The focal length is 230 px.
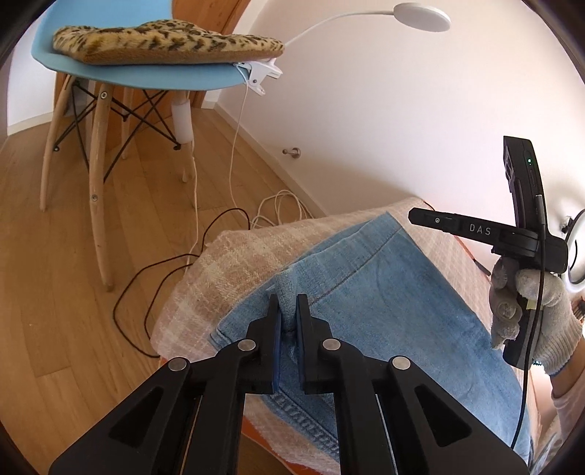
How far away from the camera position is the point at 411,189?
0.599 metres

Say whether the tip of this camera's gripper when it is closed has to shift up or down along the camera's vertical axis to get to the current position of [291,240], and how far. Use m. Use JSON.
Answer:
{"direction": "up", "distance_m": 0.037}

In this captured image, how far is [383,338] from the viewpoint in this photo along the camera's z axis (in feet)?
0.450

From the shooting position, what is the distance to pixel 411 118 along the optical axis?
52.4 cm

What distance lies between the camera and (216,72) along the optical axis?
0.262 metres

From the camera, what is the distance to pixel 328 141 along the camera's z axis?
74.7cm

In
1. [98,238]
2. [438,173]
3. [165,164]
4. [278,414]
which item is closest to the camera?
[278,414]

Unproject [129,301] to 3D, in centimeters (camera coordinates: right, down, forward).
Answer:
(-33.2, 12.0, 37.7)

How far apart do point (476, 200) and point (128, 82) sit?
0.762 metres

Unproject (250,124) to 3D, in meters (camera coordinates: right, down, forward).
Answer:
(-0.188, -0.587, 0.988)

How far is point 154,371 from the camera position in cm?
31.9

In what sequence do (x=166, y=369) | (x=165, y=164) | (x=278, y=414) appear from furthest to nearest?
(x=165, y=164), (x=278, y=414), (x=166, y=369)

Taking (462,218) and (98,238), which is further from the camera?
(98,238)

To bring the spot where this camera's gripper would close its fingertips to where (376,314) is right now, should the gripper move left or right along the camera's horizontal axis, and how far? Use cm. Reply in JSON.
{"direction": "right", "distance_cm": 6.4}

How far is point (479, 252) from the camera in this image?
1.579ft

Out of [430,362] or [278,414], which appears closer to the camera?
[278,414]

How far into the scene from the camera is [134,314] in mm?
366

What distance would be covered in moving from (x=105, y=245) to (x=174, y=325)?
0.316 m

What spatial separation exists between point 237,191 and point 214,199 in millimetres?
107

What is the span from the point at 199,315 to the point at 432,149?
685mm

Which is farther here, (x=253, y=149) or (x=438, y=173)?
(x=253, y=149)

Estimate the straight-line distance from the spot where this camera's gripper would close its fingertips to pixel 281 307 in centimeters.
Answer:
1.2

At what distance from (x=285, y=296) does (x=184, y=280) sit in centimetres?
7.8

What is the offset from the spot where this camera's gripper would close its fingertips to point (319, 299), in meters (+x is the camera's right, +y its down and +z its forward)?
(0.019, 0.000, 0.007)

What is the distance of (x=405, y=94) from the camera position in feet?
1.657

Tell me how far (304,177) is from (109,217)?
0.703 metres

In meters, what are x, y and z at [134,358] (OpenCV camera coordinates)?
(-0.295, 0.218, 0.315)
